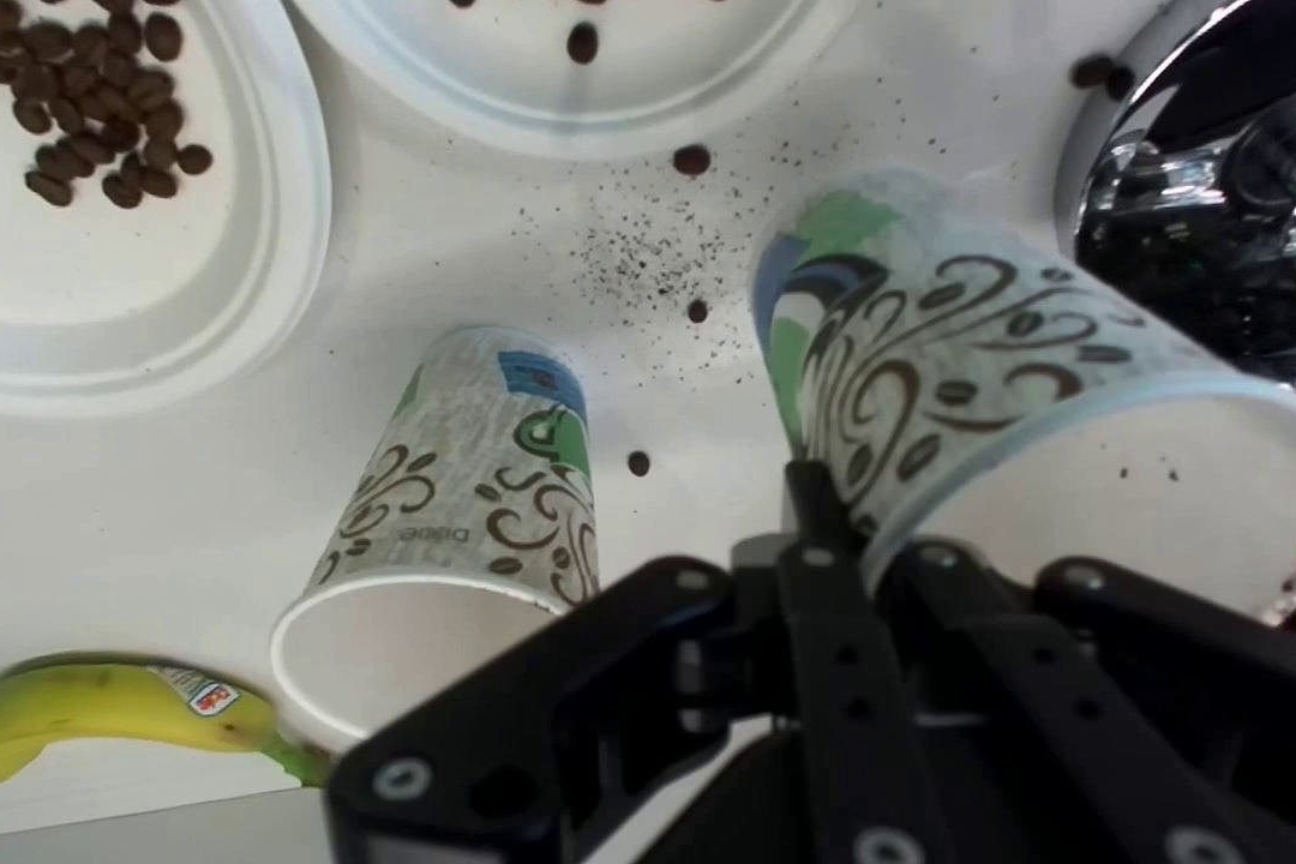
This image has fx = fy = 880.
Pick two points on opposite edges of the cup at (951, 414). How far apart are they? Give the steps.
Physical size ≈ 12.0 cm
Endpoints: (754, 301), (1291, 610)
Size in pixels = √((1291 − 754)² + (610 − 301)²) = 620 px
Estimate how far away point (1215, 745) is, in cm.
10.5
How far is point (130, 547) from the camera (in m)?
0.37
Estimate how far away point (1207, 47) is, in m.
0.22
